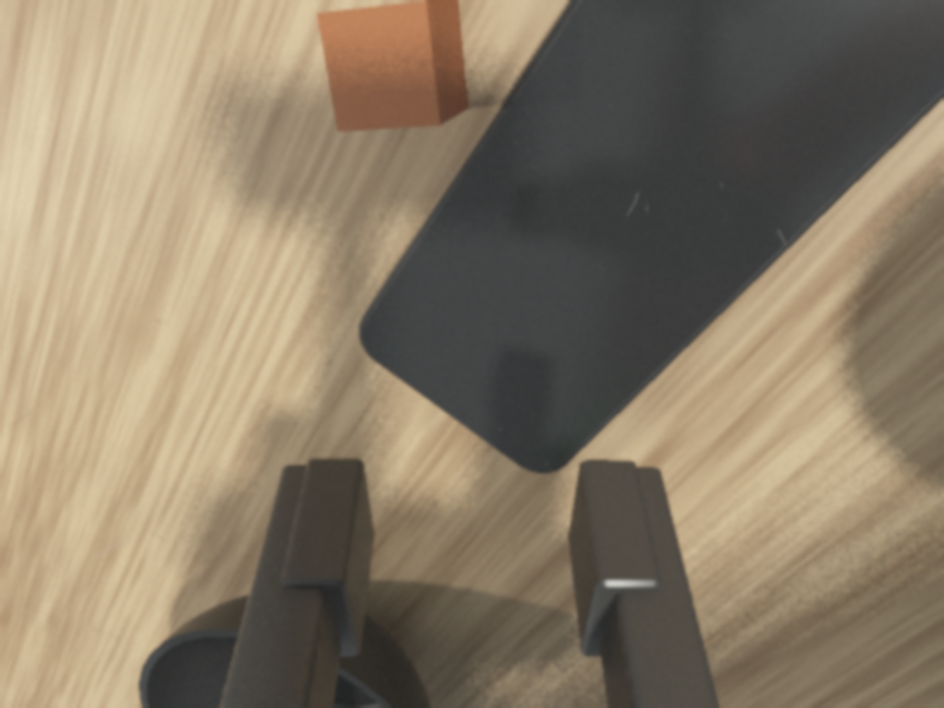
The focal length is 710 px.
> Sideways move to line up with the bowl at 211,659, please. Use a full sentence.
The side-to-side move that centers the gripper on the bowl at 211,659 is 3.8 in left.
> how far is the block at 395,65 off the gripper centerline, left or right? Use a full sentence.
The left-right offset of the block at 395,65 with respect to the end effector is 0.6 in left.
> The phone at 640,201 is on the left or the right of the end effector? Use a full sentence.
Relative to the gripper, the phone at 640,201 is on the right.
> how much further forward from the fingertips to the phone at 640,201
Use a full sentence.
The axial distance from the jaws to the phone at 640,201 is 2.9 in.
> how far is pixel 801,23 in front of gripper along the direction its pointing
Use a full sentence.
Ignoring sideways offset, pixel 801,23 is ahead of the fingertips along the gripper's pointing direction by 3.0 in.
